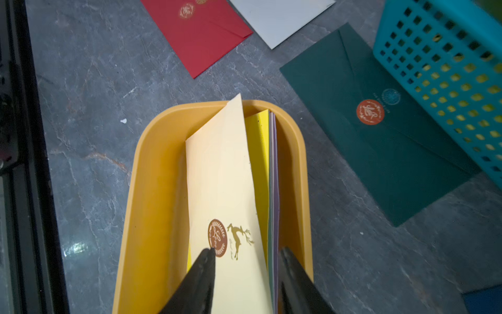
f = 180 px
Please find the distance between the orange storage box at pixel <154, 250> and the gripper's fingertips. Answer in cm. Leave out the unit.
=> 14.1
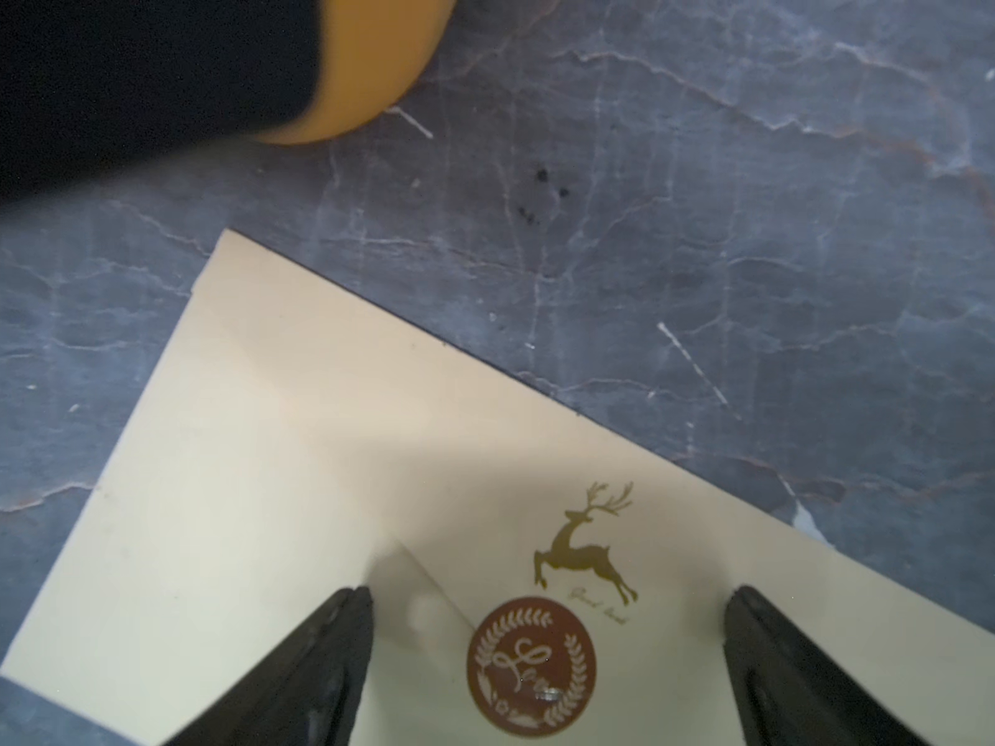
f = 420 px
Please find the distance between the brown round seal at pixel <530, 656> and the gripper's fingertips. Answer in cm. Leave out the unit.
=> 1.3
